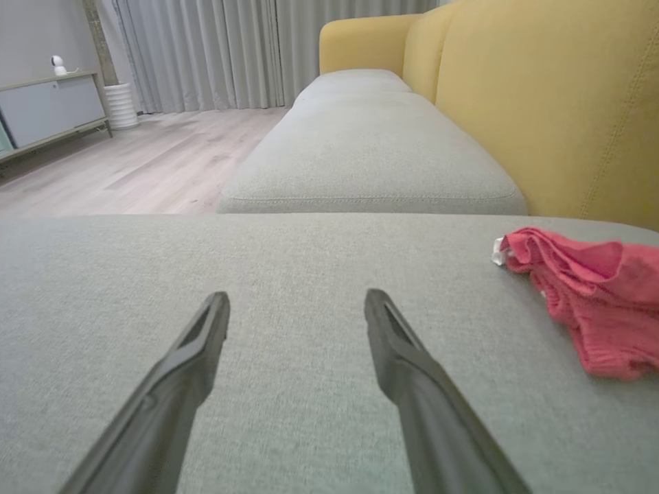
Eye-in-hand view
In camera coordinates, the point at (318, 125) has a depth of 91.8cm.
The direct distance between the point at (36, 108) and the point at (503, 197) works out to 269.5cm.
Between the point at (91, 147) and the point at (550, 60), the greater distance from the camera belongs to the point at (91, 147).
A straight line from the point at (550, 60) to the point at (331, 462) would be 72.8cm long.
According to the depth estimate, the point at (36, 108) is 199.4cm from the camera.
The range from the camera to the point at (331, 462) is 16.6cm.
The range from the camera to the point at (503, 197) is 59.0cm.
